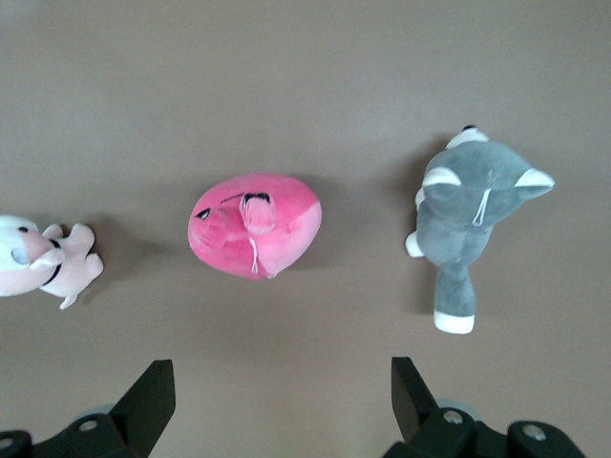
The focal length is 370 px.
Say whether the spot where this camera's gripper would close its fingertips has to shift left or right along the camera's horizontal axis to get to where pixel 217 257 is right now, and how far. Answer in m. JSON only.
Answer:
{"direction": "left", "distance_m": 0.106}

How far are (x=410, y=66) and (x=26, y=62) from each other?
60.1 centimetres

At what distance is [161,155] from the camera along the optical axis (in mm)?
595

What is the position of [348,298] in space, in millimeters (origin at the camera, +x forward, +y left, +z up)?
(616, -68, -113)

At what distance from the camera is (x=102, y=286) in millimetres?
655

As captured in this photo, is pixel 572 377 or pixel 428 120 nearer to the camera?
pixel 428 120

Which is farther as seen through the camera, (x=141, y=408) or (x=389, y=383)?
(x=389, y=383)

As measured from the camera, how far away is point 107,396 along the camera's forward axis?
0.703m

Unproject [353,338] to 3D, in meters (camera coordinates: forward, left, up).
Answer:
(0.631, -0.078, -0.184)

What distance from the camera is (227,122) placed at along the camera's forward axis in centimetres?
57.5

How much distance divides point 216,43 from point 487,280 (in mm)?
558

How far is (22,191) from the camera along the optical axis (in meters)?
0.630

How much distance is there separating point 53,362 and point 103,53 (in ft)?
1.861

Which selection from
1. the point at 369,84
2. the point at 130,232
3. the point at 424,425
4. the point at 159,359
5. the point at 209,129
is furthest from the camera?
the point at 159,359

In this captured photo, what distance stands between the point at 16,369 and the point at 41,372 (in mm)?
50

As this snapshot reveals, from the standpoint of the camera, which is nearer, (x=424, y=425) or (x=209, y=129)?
(x=424, y=425)

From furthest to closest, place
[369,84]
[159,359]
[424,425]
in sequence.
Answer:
[159,359] > [369,84] > [424,425]

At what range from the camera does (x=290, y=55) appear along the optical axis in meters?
0.546

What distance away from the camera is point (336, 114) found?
55.7cm

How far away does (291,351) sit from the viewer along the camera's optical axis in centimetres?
64.7

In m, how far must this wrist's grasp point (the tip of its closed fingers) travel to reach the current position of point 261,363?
0.529

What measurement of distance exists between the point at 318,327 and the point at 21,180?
1.861 ft

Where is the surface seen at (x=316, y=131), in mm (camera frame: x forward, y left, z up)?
(565, -13, 152)

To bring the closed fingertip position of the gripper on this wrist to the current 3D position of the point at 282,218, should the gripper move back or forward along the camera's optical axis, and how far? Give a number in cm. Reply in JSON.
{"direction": "forward", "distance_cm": 29.5}

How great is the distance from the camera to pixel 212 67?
1.835 feet

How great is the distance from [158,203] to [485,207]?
0.490 m

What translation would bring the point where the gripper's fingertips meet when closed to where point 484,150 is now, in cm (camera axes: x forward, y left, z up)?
(25.3, -21.1, 15.1)
